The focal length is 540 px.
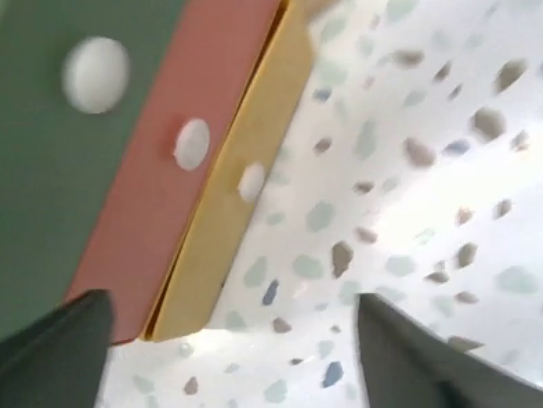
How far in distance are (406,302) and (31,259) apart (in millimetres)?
205

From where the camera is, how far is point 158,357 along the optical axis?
12.96 inches

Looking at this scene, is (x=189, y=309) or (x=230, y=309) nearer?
(x=189, y=309)

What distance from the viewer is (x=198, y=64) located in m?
0.211

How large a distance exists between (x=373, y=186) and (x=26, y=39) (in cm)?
22.0

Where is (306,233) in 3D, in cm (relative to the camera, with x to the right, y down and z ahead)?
(2.0, 1.7, 31.9)

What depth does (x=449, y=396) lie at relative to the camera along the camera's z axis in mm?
80

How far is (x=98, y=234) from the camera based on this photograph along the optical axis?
7.45 inches

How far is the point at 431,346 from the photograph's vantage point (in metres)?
0.102

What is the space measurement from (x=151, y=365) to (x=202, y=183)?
0.141 m

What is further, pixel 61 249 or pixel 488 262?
pixel 488 262

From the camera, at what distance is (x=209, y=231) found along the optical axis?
27.5cm

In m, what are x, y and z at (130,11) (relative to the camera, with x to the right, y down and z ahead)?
(-0.043, -0.058, 0.162)

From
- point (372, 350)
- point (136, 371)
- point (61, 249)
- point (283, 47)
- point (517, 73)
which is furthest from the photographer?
point (136, 371)

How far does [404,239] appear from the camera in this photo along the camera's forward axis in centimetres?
30.4

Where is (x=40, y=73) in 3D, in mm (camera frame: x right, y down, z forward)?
(-60, -34, 139)

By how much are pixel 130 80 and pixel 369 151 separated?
0.580ft

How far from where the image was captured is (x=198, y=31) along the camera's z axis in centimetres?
20.2

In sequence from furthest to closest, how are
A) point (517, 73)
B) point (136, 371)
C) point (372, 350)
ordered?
point (136, 371) → point (517, 73) → point (372, 350)

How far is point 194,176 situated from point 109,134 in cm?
6.9

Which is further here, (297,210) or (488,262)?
(297,210)

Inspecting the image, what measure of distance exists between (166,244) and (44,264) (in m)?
0.077

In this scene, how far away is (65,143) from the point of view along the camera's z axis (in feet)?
0.514
